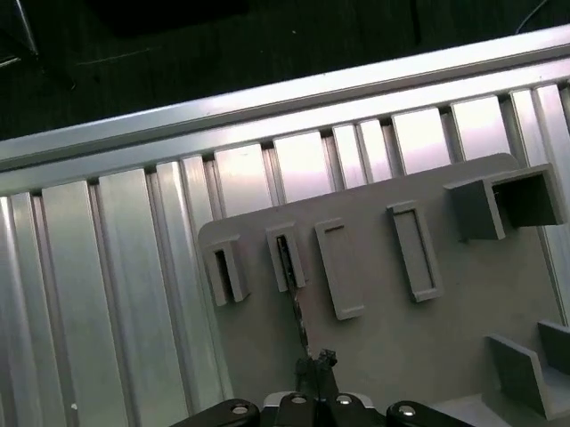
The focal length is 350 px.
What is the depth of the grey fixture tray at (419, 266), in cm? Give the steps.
Physical size ≈ 20.7 cm
Opposite edges: (226, 356), (551, 282)
Size in the image = √((551 - 226)² + (356 - 282)²) = 333 px
Distance = focal length · physical size / size in the image = 350 · 20.7 / 333 = 21.8 cm
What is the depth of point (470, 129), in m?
0.23
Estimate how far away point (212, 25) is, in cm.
103.7
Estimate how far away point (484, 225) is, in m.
0.19
